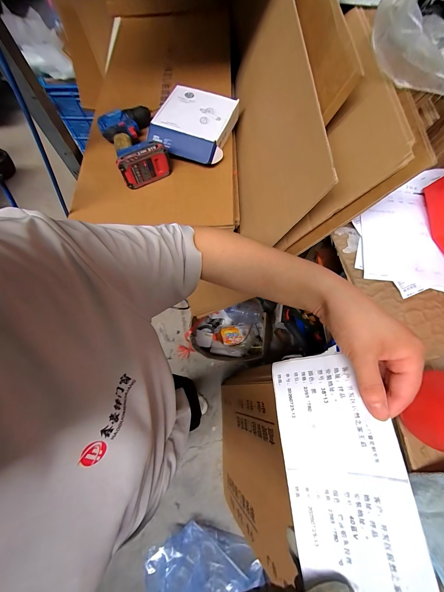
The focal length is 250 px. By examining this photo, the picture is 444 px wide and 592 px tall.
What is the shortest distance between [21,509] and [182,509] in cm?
129.5

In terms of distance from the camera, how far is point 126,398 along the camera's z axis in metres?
0.26

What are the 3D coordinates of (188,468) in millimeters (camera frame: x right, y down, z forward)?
(-167, 856, 1221)

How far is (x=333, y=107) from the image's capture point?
39.3 centimetres

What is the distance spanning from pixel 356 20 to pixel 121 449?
812mm

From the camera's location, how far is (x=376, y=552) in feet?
0.63

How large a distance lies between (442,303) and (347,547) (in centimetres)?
37.5

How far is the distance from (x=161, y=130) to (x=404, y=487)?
0.78 m

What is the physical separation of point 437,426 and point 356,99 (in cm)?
48.7

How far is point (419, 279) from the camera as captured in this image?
40.7 centimetres

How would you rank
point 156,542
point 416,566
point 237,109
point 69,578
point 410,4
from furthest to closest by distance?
point 156,542 > point 237,109 > point 410,4 > point 69,578 > point 416,566

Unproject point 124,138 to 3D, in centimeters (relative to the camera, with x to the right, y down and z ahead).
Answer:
(-24.8, -40.0, 62.6)

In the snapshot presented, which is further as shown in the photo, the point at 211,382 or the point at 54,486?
the point at 211,382

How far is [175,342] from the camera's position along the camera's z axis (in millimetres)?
1443

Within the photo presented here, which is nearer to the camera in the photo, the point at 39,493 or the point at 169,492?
the point at 39,493

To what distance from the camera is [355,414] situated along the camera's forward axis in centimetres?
22.4

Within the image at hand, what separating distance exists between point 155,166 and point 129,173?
6.7cm

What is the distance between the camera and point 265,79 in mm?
661

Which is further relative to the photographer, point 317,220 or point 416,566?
point 317,220

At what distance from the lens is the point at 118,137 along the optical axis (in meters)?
0.63

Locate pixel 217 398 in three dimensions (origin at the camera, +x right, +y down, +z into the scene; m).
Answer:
(-0.023, 0.540, 1.306)

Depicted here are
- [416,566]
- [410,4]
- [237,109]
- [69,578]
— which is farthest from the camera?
[237,109]

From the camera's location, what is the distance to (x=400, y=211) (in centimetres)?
46.1
